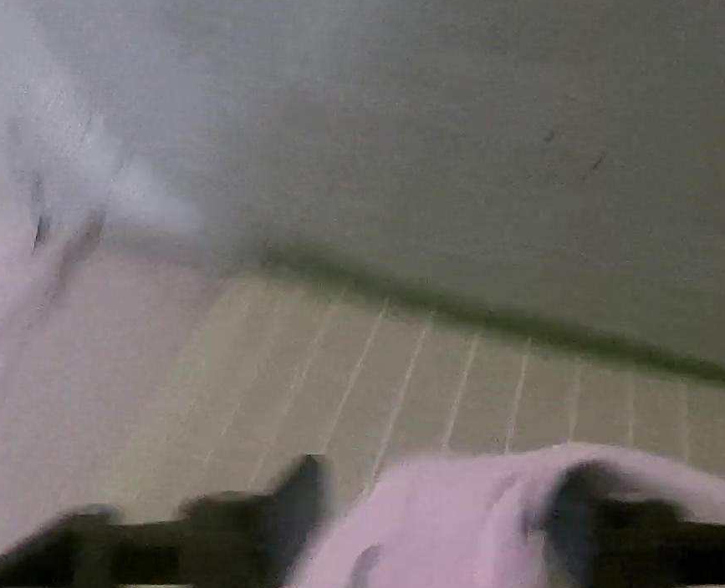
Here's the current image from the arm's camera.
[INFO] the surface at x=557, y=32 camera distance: 0.26 m
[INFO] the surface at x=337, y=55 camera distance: 0.32 m
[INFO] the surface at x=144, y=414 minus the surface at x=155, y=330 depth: -0.07 m
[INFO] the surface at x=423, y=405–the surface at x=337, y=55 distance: 0.22 m
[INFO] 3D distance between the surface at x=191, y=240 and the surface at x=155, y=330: 0.10 m
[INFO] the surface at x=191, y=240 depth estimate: 0.55 m
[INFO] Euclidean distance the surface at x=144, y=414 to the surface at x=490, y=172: 0.29 m
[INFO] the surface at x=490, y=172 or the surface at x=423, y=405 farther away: the surface at x=423, y=405
